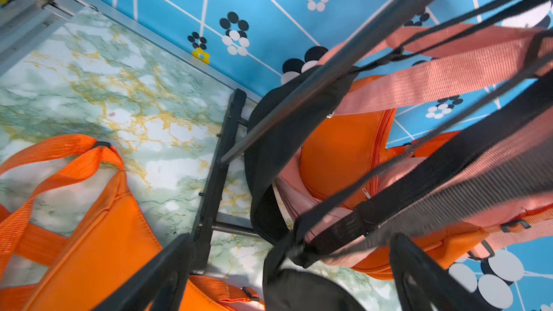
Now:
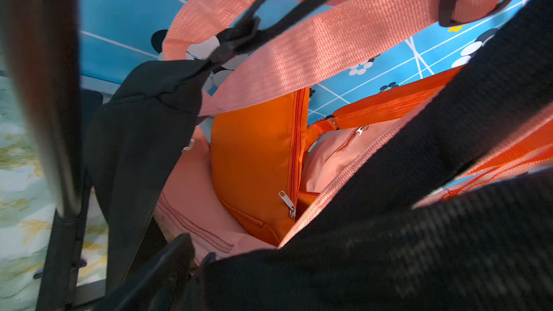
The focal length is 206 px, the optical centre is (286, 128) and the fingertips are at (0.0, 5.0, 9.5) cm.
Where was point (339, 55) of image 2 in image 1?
[444, 87]
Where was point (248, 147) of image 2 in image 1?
[334, 153]
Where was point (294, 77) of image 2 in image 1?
[406, 97]
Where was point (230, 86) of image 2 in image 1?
[350, 100]
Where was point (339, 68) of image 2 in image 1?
[441, 95]
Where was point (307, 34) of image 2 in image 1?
[423, 71]
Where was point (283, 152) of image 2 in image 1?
[363, 163]
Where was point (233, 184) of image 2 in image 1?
[319, 178]
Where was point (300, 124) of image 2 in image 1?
[380, 145]
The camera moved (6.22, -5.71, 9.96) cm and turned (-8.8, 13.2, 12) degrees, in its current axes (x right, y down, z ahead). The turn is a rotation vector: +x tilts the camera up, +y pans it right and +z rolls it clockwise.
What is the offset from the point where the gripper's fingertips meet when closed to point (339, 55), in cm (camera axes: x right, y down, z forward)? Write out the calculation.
In image 1: (444, 87)
Lens distortion: small
Without the rotation = (444, 87) rotated by (8.8, -13.2, -12) degrees = (371, 35)
Shift in x = 371 - 339 = 32 px
Pixels from centre = 371 - 286 = 85 px
Depth = (focal length × move right - pixels from centre × move ahead) / shift = (206 × 6.22 - 85 × 9.96) / 32 = (1281.32 - 846.6) / 32 = 434.72 / 32 = 13.6 cm
Right of the camera ≈ 3.4 cm
Down from the camera ≈ -4.4 cm
From the fingertips = (right, down, depth) - fingertips = (3.4, -4.4, 13.6) - (0.0, 5.0, 9.5) = (3.4, -9.4, 4.1) cm
Between the fingers? no
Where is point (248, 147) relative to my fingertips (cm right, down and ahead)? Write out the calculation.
In image 1: (334, 153)
Lens distortion: small
Without the rotation = (334, 153) rotated by (8.8, -13.2, -12) degrees = (287, 116)
Shift in x = 287 - 248 = 39 px
Pixels from centre = 287 - 286 = 1 px
Depth = (focal length × move right - pixels from centre × move ahead) / shift = (206 × 6.22 - 1 × 9.96) / 39 = (1281.32 - 9.96) / 39 = 1271.36 / 39 = 32.6 cm
Right of the camera ≈ -6.1 cm
Down from the camera ≈ 2.8 cm
From the fingertips = (right, down, depth) - fingertips = (-6.1, 2.8, 32.6) - (0.0, 5.0, 9.5) = (-6.1, -2.2, 23.1) cm
Between the fingers? no
